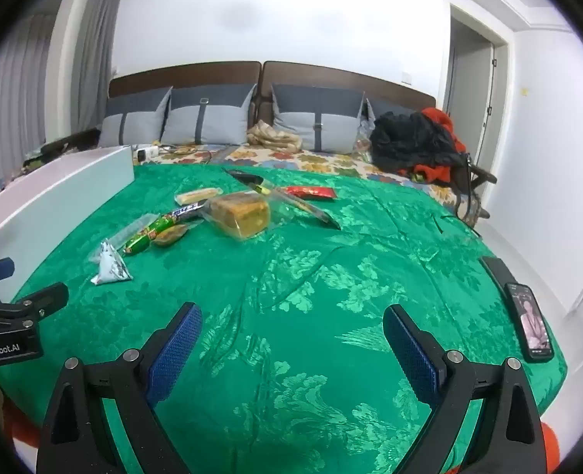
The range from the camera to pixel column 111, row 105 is 1.203 meters.
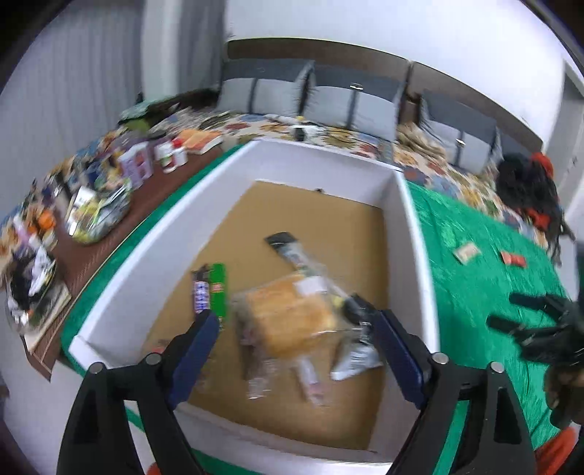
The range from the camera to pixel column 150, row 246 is 0.230 meters.
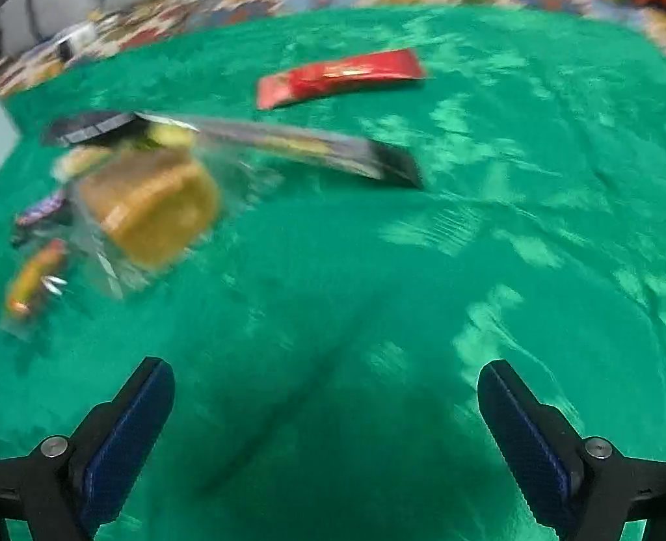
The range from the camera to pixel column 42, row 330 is 0.217 meters.
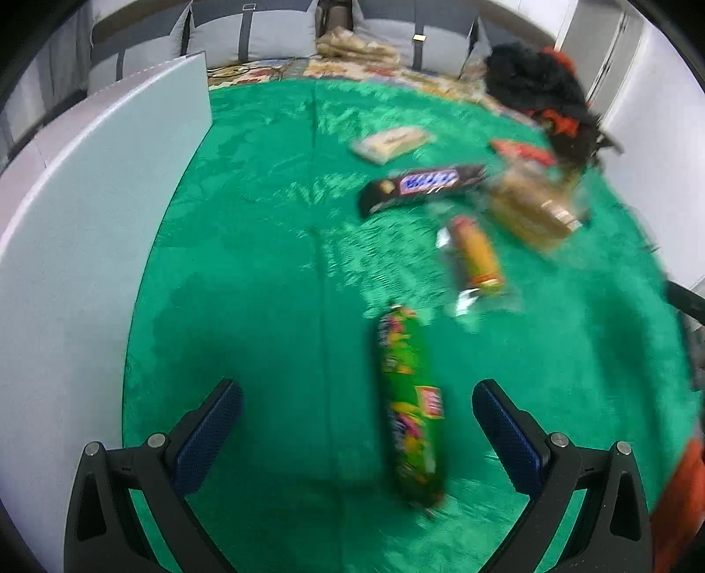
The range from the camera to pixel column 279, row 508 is 0.094 meters.
